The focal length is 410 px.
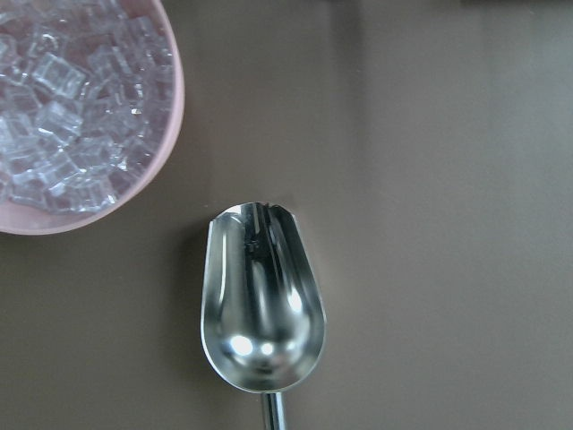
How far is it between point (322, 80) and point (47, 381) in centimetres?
36.2

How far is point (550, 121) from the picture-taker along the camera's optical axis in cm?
34.3

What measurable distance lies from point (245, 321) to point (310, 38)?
0.787 feet

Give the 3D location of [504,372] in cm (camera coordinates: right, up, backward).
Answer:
(18.9, -13.8, -35.9)

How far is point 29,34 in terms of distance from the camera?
1.050 ft

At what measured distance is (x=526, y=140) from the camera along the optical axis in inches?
13.58

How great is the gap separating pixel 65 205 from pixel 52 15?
0.150m

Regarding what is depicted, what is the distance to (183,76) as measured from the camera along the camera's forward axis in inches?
13.84

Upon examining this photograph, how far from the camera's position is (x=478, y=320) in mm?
357

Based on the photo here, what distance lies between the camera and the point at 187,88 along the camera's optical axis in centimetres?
35.2

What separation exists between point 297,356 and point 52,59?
0.300 m

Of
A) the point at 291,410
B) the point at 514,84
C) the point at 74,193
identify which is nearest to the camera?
the point at 74,193

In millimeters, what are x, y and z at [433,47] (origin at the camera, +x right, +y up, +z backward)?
(121, 137, -343)

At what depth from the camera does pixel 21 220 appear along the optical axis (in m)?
0.288

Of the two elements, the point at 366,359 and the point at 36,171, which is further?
the point at 366,359

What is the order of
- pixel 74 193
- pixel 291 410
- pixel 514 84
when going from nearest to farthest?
1. pixel 74 193
2. pixel 514 84
3. pixel 291 410

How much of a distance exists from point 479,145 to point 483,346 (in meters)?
0.173

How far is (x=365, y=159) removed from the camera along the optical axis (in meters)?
0.351

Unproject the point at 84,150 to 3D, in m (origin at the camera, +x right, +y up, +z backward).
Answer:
(-0.153, 0.048, -0.312)

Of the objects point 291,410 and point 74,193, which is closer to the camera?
point 74,193

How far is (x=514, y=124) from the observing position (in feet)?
1.130

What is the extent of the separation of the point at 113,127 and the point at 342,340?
25.5cm

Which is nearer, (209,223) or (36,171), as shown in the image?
(36,171)
